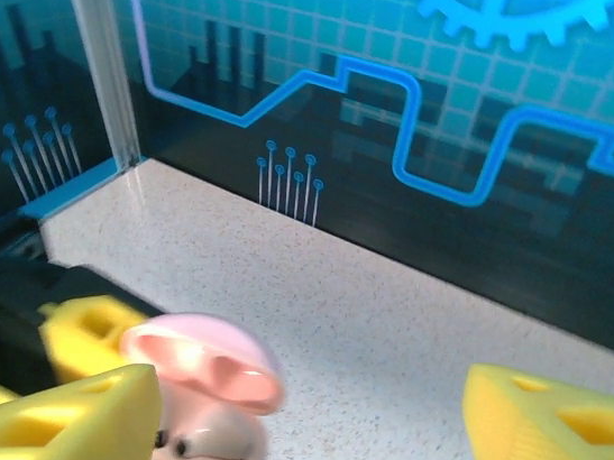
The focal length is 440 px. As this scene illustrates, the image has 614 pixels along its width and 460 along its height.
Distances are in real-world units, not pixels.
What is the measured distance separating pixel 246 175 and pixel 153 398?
0.702 meters

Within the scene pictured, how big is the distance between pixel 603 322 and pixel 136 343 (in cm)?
64.8

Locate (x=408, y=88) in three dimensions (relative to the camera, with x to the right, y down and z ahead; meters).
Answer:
(0.127, -0.179, 0.549)

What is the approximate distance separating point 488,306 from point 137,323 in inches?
23.96

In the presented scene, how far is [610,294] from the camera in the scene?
1.838 ft

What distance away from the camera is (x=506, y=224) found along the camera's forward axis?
0.582m

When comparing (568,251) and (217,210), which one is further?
(217,210)

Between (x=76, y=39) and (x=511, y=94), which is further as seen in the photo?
(x=76, y=39)

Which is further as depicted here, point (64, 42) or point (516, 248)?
point (64, 42)

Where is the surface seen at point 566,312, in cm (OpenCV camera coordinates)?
(35.9, 11.4, 60.6)

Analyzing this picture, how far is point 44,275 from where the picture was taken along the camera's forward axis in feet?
0.448

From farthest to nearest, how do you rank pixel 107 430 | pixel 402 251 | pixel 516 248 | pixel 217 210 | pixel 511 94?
1. pixel 217 210
2. pixel 402 251
3. pixel 516 248
4. pixel 511 94
5. pixel 107 430

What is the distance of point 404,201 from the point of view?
25.28 inches

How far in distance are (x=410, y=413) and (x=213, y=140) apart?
1.751 ft

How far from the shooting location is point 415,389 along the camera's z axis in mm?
540

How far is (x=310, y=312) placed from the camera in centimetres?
61.8

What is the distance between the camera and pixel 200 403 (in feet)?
0.393

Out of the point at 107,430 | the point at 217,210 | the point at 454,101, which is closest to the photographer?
the point at 107,430

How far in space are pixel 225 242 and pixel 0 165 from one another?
38.4cm

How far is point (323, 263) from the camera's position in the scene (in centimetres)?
69.3

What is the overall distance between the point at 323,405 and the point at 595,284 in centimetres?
38.0

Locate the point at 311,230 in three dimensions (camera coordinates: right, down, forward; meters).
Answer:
(0.008, 0.001, 0.749)

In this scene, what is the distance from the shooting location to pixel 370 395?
0.531 metres
